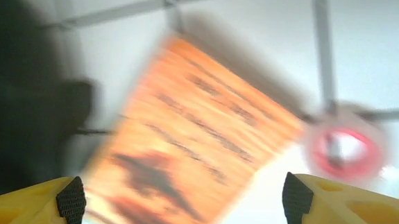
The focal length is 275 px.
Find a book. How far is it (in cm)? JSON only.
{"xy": [191, 141], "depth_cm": 19.7}
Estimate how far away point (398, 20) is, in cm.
16.1
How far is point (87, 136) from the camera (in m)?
0.256
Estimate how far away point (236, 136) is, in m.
0.187
